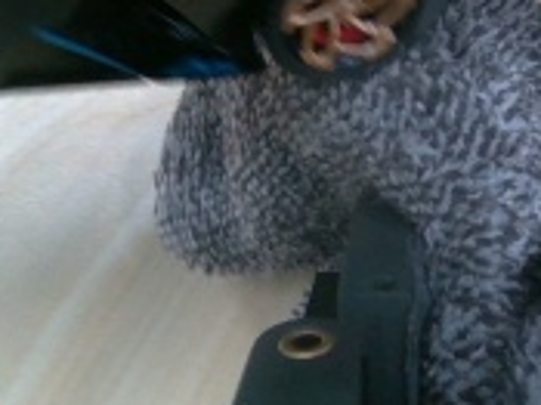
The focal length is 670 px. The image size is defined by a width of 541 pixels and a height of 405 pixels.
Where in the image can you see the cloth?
[452,134]

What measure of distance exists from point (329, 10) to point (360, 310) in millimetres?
35

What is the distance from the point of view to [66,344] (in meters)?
0.153

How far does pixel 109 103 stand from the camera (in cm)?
18.6

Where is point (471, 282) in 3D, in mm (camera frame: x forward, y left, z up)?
(71, -22, -9)

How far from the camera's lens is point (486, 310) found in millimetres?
69

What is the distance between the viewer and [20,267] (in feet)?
0.532

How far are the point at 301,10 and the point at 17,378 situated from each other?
107 millimetres

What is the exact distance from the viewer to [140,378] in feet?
0.489

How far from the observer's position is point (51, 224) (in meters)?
0.168

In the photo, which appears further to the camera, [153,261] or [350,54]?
[153,261]

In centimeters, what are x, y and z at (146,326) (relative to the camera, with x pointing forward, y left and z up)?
(15.5, 2.6, -2.7)

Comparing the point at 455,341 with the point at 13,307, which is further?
the point at 13,307

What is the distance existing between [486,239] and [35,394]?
0.108 m

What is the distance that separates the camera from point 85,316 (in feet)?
0.513

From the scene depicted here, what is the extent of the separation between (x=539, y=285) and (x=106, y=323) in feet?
0.350

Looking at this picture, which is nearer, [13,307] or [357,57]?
[357,57]

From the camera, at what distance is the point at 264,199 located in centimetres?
10.0
